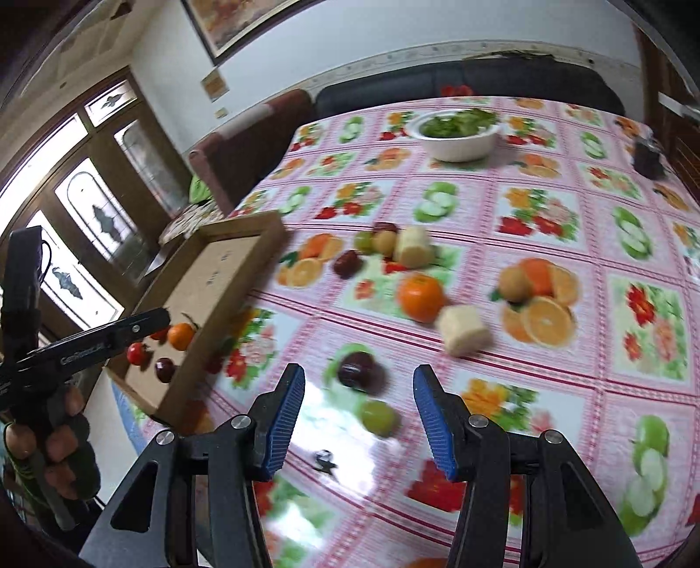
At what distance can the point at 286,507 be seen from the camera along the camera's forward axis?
14.2 centimetres

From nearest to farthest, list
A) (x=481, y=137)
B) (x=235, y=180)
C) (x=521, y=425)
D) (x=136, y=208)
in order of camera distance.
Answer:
(x=521, y=425)
(x=481, y=137)
(x=235, y=180)
(x=136, y=208)

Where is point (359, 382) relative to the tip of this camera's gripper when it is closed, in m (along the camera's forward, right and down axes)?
(0.047, 0.001, 0.019)

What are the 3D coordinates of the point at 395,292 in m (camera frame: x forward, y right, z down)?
(0.238, 0.034, -0.007)

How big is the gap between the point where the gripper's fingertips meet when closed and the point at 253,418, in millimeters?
62

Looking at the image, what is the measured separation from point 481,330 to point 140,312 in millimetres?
455

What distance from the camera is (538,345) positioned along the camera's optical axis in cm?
16.1

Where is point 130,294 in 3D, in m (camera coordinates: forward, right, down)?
(2.272, -2.595, -0.070)

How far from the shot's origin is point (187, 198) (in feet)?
9.090

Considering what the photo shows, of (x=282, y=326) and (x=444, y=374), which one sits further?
(x=282, y=326)

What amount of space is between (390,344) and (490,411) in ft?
0.302

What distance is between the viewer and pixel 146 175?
217.8 centimetres

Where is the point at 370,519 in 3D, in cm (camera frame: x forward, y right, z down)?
(12.5, 0.8, 13.3)

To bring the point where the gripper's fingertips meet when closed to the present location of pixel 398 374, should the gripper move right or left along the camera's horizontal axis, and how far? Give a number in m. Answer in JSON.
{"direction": "right", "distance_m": 0.029}

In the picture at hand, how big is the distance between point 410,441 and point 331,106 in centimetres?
179.8

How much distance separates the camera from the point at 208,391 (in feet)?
0.760

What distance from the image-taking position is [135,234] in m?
2.240

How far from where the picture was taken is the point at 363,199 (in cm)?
35.6

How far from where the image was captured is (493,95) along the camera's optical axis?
35.44 inches

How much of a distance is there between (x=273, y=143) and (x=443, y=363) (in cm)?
170.4

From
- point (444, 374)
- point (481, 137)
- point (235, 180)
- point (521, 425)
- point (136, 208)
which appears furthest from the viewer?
point (136, 208)

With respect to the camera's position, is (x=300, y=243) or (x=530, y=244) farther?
(x=300, y=243)

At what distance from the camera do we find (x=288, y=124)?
1.459 meters

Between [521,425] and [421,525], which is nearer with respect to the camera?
[421,525]

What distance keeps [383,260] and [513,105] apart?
45.0cm

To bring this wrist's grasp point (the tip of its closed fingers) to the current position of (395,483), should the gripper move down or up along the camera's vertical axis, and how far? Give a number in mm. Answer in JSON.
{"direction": "down", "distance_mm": 76}

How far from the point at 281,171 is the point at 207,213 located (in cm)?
170.7
